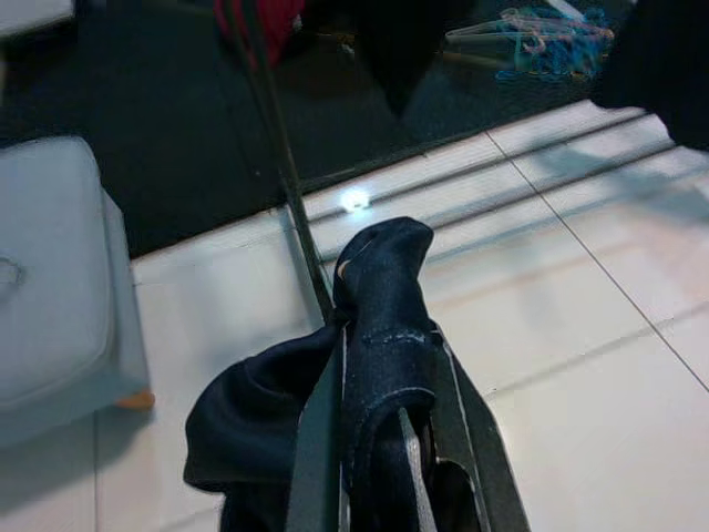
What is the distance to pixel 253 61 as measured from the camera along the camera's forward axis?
0.503m

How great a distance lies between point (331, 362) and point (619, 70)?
3.132 feet

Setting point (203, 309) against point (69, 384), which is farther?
point (203, 309)

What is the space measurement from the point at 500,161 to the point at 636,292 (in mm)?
437

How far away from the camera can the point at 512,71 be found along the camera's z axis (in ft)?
4.173

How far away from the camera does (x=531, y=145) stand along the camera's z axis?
3.747 feet

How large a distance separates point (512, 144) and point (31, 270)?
3.448 ft

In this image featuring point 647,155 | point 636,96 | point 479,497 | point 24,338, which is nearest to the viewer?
point 479,497

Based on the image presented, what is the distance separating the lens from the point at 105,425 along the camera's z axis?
850 mm

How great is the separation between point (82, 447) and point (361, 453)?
38.49 inches

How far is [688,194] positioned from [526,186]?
353 mm

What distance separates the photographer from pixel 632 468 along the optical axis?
721 mm

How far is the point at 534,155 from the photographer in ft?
3.687

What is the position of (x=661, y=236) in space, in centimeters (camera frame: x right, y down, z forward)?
(64.9, -5.7, 95.6)

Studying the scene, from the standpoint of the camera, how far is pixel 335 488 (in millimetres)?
62

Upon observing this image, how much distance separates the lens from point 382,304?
85 mm

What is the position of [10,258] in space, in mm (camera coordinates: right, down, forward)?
(-509, -7, 652)

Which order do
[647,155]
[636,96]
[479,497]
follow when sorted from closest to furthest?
[479,497], [636,96], [647,155]

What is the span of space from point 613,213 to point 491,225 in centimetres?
27.2

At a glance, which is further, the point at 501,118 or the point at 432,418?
the point at 501,118

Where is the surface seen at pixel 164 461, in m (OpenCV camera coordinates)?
(-0.349, 0.356, 0.802)

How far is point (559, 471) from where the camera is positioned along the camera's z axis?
0.727 metres

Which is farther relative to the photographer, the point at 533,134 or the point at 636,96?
the point at 533,134
